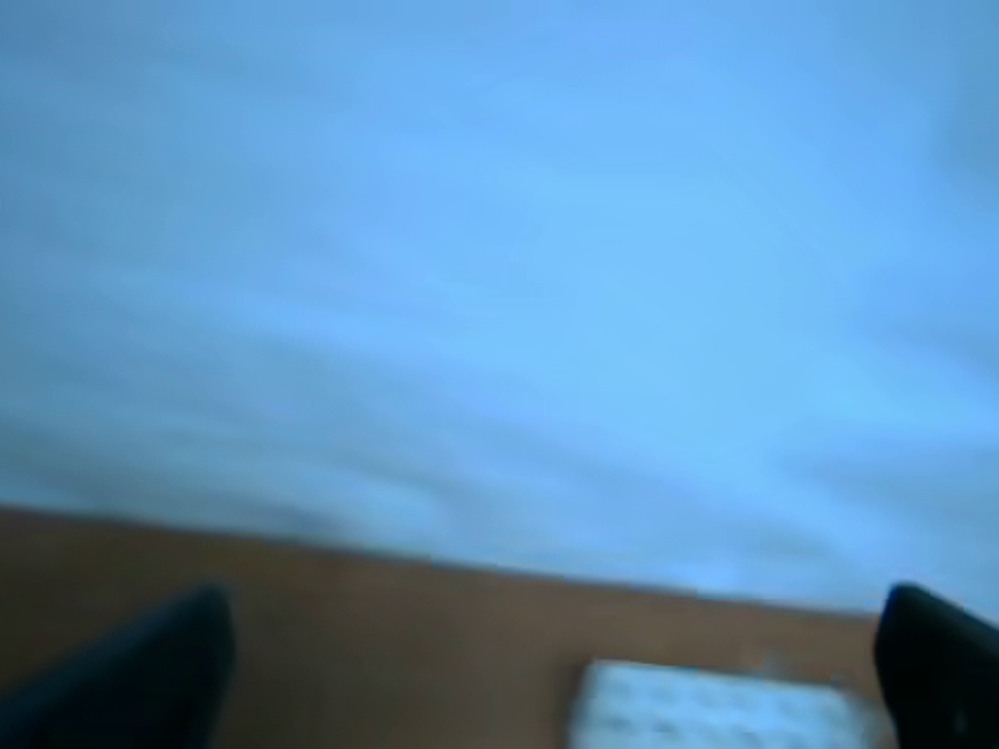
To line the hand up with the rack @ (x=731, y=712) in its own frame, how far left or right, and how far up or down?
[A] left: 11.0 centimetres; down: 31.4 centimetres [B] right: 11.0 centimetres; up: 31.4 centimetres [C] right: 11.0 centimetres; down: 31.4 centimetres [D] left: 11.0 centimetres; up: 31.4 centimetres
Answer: C
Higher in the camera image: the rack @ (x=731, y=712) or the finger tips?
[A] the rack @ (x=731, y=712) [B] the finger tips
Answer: B
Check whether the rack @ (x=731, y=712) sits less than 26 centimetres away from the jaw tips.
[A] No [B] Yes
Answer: A
